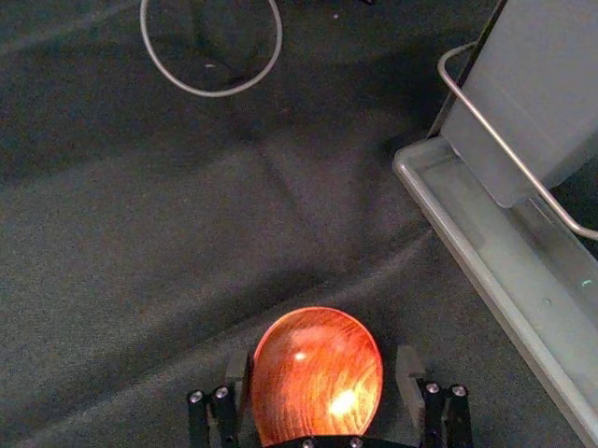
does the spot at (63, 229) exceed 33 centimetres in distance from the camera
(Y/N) N
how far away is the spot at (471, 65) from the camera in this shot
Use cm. 18.0 centimetres
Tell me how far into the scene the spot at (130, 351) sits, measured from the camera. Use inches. 7.8 inches
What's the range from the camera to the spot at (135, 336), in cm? 20.1 centimetres
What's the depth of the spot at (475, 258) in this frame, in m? 0.207 metres
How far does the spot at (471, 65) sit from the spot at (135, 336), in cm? 22.6 centimetres
